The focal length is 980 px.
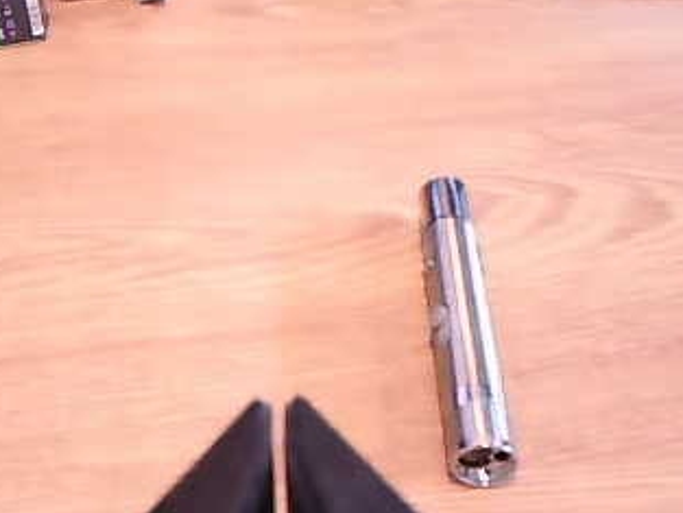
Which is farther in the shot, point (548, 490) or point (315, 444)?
point (548, 490)

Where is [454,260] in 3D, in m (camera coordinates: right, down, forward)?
(0.034, 0.001, 0.301)

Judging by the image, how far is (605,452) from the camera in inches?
10.62

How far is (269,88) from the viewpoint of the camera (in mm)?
407

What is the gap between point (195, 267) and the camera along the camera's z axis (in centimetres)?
32.1

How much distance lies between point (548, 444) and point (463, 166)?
0.416 feet

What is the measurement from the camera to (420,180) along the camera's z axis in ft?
1.179

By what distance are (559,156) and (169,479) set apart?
0.195 meters

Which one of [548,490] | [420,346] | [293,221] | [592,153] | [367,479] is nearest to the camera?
[367,479]

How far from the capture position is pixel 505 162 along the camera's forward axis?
368mm

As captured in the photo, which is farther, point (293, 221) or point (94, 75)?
point (94, 75)

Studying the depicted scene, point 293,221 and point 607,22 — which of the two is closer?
point 293,221

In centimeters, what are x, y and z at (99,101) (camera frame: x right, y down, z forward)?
(-10.0, -6.4, 39.8)

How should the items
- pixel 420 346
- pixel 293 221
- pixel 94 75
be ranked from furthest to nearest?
pixel 94 75 > pixel 293 221 > pixel 420 346

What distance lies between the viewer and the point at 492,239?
335mm

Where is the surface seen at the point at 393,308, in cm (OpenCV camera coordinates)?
(1.6, 1.6, 30.9)

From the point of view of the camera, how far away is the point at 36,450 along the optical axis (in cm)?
26.4

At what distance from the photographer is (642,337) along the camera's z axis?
0.991ft

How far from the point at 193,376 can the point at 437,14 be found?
0.242 m

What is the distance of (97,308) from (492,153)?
159 millimetres

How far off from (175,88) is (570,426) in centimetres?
21.9

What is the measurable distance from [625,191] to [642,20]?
0.131 metres

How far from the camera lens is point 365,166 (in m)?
0.366
